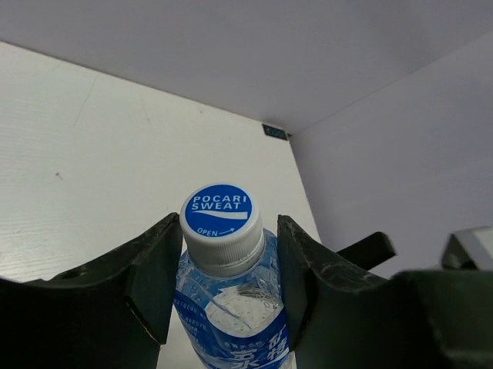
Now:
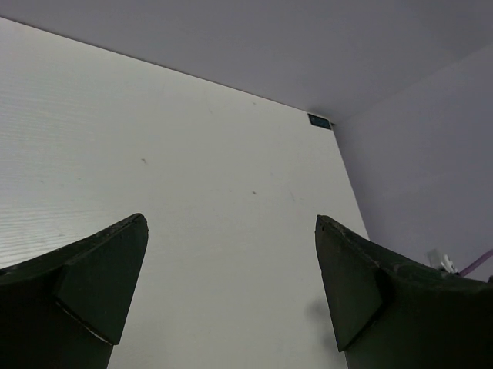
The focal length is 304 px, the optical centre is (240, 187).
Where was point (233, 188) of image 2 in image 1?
[171, 205]
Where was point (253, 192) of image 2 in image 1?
hidden
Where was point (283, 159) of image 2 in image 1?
[232, 172]
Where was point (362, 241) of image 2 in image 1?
on the gripper
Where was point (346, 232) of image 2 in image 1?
on the gripper
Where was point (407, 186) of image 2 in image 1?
[362, 199]
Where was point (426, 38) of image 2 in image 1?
[375, 50]
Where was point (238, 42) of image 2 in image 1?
[175, 45]
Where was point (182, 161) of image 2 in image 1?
[108, 176]
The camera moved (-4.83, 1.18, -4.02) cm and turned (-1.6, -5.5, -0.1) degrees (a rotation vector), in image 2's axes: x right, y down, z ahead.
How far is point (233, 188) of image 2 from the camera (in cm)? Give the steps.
Match in image 1: (171, 205)
Lens distortion: small
Corrected for the turn = (171, 205) rotated by (1.6, 5.5, 0.1) degrees = (201, 196)
Parallax in x = 201 − 233 = -32 px
Pixels from centre = 201 − 240 = -39 px
Depth = (focal length × move right − pixels from centre × move ahead) / parallax = (304 × (-4.83) − (-39) × (-4.02)) / (-32) = (-1468.32 − 156.78) / (-32) = -1625.1 / (-32) = 50.8 cm
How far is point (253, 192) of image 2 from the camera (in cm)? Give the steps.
Match in image 1: hidden, so can't triangulate
Depth by eye ≈ 53.8 cm
